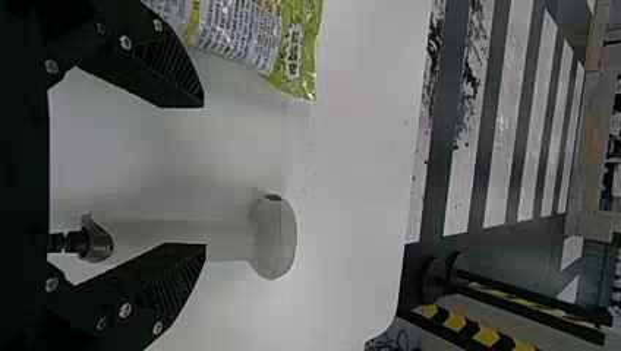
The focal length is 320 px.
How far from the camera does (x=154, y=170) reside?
0.816 ft

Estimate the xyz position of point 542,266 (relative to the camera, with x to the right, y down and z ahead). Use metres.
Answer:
(3.141, 1.287, 4.361)

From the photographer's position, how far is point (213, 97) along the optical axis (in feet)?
0.898

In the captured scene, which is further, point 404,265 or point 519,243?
point 519,243

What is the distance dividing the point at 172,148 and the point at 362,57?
10.01 inches

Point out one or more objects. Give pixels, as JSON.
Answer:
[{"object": "scanner", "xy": [274, 237]}]

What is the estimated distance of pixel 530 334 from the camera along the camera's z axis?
185.5cm

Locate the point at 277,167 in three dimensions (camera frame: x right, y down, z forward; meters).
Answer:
(-0.039, -0.007, 0.326)

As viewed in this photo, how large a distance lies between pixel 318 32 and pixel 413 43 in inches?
8.27

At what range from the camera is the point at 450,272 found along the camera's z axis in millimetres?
2337

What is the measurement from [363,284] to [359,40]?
323 millimetres

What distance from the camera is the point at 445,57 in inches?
79.16

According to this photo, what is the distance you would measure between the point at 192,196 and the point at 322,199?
153mm

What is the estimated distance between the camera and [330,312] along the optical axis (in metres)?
0.404

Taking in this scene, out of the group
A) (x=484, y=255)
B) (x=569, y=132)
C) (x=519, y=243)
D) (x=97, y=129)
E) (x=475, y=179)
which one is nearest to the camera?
(x=97, y=129)

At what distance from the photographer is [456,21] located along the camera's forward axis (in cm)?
205.7

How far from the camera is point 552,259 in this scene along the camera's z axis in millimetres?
4736

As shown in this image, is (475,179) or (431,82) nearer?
(431,82)
